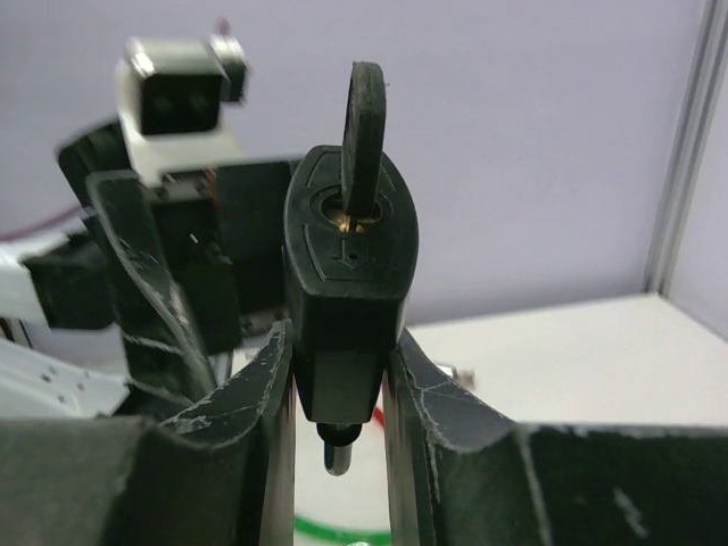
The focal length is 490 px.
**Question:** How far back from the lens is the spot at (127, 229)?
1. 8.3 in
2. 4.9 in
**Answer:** 1. 8.3 in

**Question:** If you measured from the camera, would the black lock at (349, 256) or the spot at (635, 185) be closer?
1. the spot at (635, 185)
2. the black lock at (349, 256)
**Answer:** 2. the black lock at (349, 256)

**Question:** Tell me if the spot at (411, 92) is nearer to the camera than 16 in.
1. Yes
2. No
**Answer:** 2. No

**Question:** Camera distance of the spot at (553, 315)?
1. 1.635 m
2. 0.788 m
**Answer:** 2. 0.788 m

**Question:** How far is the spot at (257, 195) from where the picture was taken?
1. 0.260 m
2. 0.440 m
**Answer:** 1. 0.260 m

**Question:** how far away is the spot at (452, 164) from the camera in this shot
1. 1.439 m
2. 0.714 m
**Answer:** 2. 0.714 m

